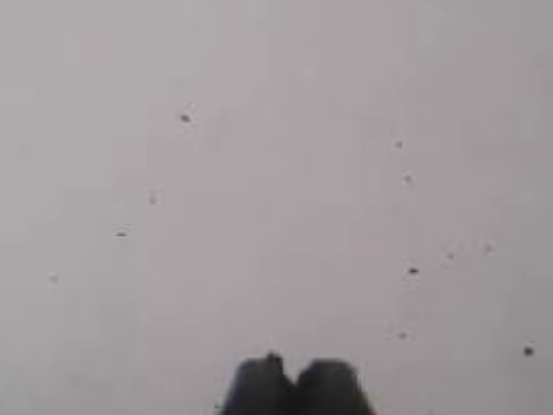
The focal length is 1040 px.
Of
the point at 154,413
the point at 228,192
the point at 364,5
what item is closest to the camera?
the point at 154,413

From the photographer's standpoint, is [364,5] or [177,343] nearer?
[177,343]

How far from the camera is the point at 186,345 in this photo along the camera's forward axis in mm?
309

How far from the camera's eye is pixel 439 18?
0.392m

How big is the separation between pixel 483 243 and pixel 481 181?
26 mm

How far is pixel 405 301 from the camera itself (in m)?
0.303

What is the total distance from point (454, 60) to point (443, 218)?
77 mm

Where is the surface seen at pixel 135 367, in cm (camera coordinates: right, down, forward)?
(-4.1, 4.6, 30.8)

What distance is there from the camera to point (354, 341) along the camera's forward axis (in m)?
0.296

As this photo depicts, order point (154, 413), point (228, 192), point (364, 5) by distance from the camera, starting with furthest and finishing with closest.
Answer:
point (364, 5)
point (228, 192)
point (154, 413)

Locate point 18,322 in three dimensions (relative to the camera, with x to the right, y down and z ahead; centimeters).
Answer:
(-8.1, 3.6, 33.0)

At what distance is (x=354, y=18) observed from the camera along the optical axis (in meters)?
0.402

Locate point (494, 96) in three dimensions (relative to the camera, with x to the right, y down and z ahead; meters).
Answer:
(0.074, -0.038, 0.355)

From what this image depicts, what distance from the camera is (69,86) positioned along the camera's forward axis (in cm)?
41.0

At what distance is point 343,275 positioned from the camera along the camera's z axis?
314mm

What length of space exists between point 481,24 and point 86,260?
167mm

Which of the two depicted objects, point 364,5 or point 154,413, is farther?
point 364,5

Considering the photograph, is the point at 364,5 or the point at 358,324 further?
the point at 364,5

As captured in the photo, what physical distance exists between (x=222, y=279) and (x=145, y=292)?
24mm

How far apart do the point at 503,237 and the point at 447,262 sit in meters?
0.018

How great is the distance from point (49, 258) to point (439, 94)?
14.4 cm

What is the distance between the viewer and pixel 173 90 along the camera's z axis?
15.52 inches

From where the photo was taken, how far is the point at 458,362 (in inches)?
11.16
